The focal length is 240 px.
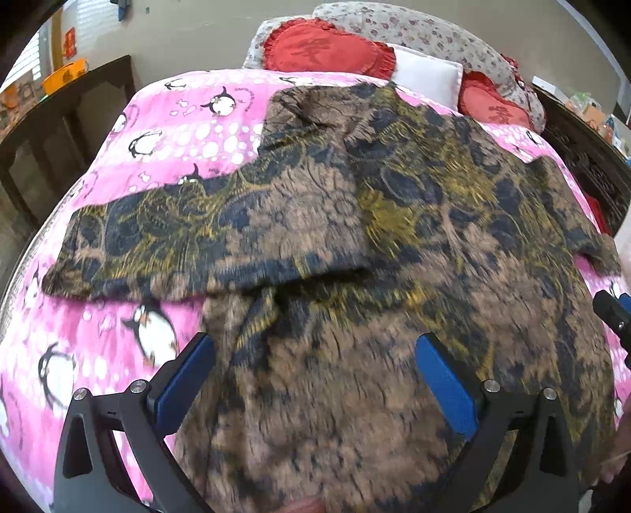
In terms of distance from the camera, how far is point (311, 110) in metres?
0.25

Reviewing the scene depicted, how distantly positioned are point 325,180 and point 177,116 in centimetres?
24.0

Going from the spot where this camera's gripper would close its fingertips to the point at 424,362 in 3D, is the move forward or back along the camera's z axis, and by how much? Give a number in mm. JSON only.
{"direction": "back", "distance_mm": 35}

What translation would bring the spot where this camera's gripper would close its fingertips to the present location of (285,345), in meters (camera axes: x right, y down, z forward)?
(-0.017, 0.012, 0.004)

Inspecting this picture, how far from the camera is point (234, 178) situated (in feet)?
0.66

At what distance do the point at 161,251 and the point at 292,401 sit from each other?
14.0 cm

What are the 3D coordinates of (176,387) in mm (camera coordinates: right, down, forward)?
(-49, 44, 68)

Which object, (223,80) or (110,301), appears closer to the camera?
(110,301)

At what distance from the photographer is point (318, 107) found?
0.25 meters

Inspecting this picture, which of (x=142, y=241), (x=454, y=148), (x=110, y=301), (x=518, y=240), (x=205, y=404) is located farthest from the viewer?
(x=454, y=148)

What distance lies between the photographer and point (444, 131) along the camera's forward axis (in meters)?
0.25

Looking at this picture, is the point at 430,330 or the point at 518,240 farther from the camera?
the point at 518,240

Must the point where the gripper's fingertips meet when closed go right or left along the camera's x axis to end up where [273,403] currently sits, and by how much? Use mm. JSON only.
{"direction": "left", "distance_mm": 23}

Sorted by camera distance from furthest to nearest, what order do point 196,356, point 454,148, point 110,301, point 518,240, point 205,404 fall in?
point 454,148
point 518,240
point 110,301
point 205,404
point 196,356

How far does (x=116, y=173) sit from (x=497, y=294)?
1.344 feet

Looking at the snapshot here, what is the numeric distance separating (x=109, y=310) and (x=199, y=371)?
11.3 centimetres

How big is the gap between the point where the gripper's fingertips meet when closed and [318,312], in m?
0.02

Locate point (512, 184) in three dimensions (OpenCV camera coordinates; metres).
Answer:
(0.264, -0.107, 0.232)

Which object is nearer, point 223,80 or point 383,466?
point 383,466

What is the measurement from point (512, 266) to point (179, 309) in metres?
0.29

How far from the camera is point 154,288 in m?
0.14

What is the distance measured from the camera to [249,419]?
0.11 m

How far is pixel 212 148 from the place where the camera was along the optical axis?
0.745 feet

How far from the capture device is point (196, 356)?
0.285 feet

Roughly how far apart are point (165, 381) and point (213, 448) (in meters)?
0.07

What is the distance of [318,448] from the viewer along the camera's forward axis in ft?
0.34

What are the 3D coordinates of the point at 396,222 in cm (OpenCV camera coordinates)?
(6.8, -3.5, 19.4)
